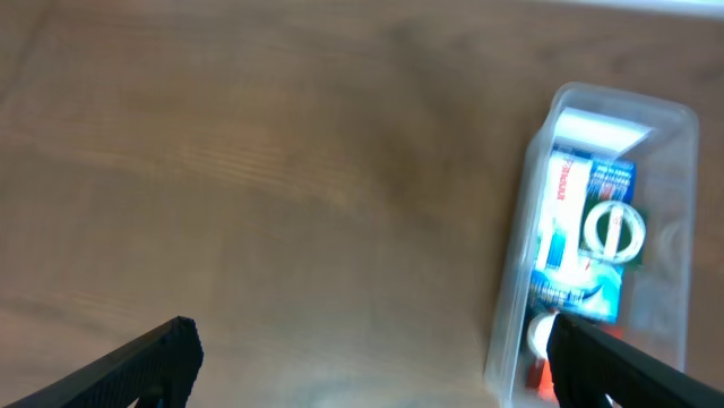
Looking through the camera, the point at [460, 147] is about 45.9cm away.
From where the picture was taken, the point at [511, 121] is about 46.5cm away.
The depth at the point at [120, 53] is 52.3cm.
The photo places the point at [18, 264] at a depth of 44.5cm.
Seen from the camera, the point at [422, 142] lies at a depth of 46.3cm.
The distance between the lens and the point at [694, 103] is 46.0cm.
